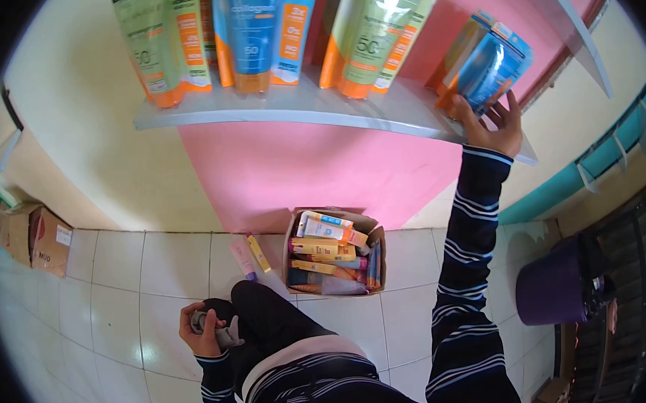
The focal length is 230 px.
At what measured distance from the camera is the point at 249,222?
72.9 centimetres

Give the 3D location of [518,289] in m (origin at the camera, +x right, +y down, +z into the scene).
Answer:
(1.053, 0.467, 0.837)

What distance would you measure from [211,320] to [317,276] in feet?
1.376

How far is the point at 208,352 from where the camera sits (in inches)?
10.15

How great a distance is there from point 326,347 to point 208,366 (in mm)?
250

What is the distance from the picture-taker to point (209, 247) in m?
0.742

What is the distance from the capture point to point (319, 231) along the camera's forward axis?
647mm

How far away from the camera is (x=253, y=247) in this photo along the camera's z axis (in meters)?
0.735

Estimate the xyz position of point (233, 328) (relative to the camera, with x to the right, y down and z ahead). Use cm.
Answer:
(-16.7, 23.1, 35.2)

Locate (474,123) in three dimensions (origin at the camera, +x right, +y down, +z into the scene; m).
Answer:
(0.168, -0.090, 0.206)

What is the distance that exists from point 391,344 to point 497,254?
31.34 inches

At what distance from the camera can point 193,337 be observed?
260 mm

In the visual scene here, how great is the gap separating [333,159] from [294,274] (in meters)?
0.417

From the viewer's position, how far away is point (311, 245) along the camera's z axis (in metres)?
0.648

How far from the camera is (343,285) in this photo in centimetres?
63.2

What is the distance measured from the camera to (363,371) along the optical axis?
333 millimetres
